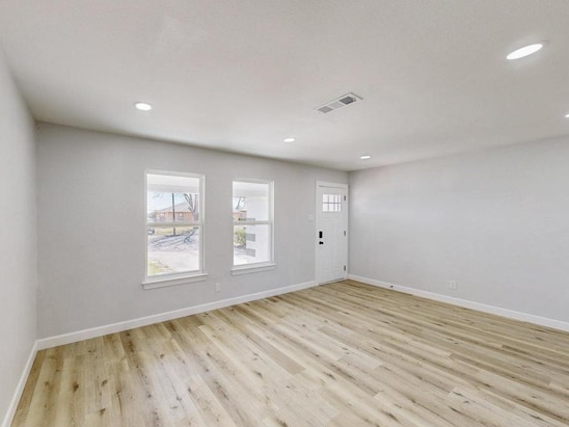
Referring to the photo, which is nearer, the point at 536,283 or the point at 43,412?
the point at 43,412

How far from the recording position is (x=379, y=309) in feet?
13.7

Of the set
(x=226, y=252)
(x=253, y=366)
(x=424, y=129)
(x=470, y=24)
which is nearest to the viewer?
(x=470, y=24)

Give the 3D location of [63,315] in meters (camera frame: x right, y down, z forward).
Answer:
(-2.50, 1.15, 2.95)

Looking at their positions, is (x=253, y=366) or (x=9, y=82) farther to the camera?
(x=253, y=366)

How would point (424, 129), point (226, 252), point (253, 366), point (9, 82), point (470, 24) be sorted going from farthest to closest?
point (226, 252), point (424, 129), point (253, 366), point (9, 82), point (470, 24)

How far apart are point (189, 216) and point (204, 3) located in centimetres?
307

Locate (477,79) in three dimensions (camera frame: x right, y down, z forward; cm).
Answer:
(142, -99, 202)

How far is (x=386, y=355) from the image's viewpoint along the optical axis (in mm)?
2794

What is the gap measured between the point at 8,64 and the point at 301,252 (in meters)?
4.52

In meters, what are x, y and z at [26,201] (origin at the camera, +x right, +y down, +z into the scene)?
(-2.36, -0.11, 2.39)

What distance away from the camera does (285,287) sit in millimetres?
5007

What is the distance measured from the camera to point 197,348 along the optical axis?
2880mm

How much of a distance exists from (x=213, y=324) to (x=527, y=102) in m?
4.13

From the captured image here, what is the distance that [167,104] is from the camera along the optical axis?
243 centimetres

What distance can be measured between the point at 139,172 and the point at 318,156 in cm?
275

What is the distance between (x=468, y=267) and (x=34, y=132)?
603 centimetres

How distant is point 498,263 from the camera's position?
13.1 ft

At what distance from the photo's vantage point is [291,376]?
242cm

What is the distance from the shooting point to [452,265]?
14.7 feet

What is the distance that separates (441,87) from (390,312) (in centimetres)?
316

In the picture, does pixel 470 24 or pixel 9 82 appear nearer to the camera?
pixel 470 24

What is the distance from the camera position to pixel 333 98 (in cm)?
232
